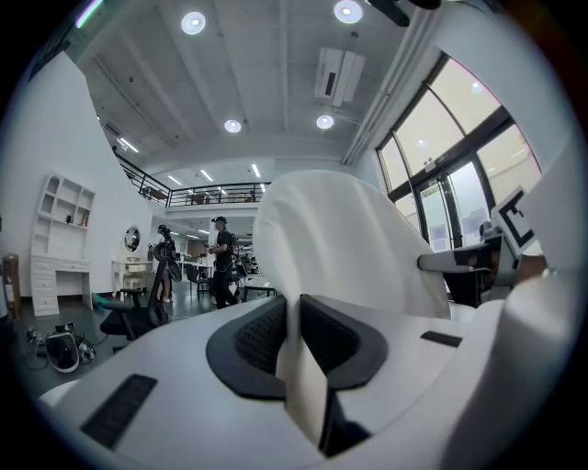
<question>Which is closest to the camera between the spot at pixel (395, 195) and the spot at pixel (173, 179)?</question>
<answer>The spot at pixel (395, 195).</answer>
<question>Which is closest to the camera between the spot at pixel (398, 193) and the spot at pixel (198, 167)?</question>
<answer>The spot at pixel (398, 193).</answer>
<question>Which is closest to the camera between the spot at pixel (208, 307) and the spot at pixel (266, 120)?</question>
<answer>The spot at pixel (208, 307).</answer>
